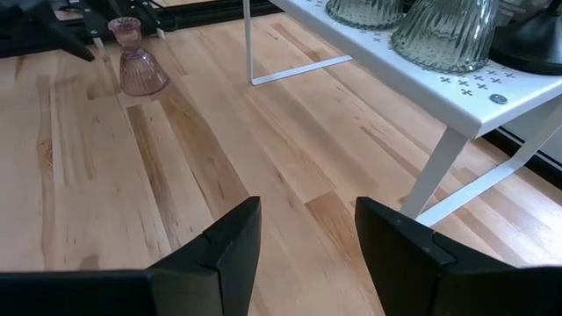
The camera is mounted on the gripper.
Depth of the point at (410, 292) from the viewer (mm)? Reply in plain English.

The point at (410, 292) has a depth from the camera of 69 mm.

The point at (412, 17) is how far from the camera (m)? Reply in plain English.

Looking through the camera, the point at (412, 17) is about 0.203 m away.

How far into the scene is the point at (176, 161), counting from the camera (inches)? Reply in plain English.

Looking through the camera, the point at (176, 161) is about 13.0 in away.

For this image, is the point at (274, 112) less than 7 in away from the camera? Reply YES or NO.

NO.

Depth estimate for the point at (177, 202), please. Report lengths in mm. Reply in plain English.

The distance from the camera to the point at (177, 202) is 293 mm.

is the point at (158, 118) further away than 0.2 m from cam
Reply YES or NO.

YES.

